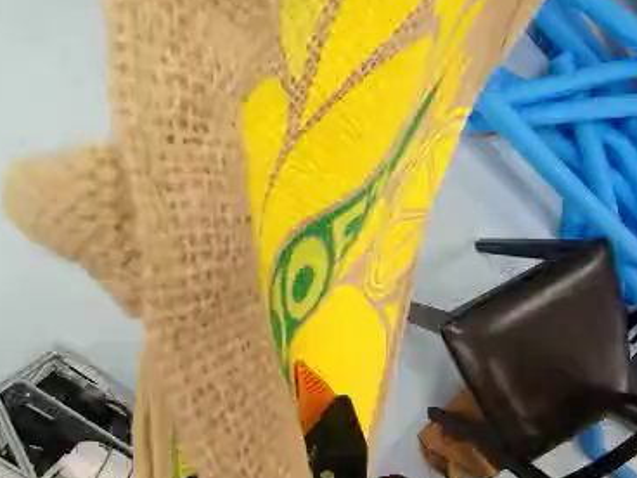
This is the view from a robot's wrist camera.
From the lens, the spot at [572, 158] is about 124.7 cm away.
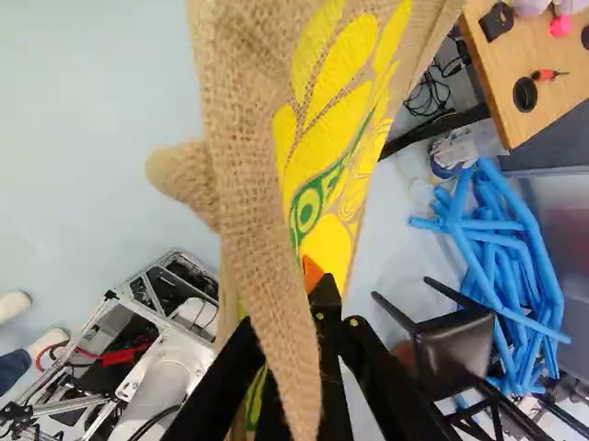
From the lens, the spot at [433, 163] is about 121.5 cm away.
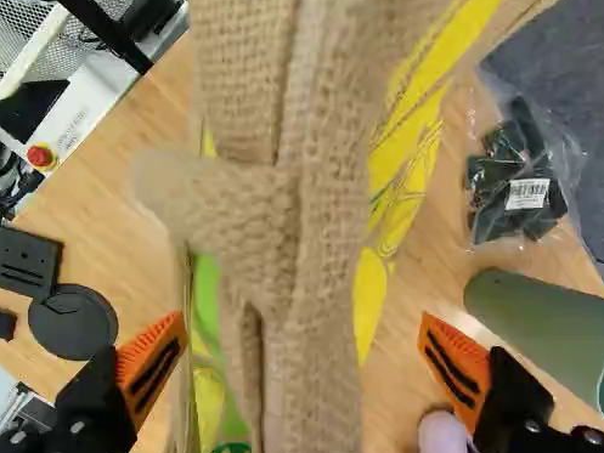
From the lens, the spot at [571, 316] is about 23.0 cm away.
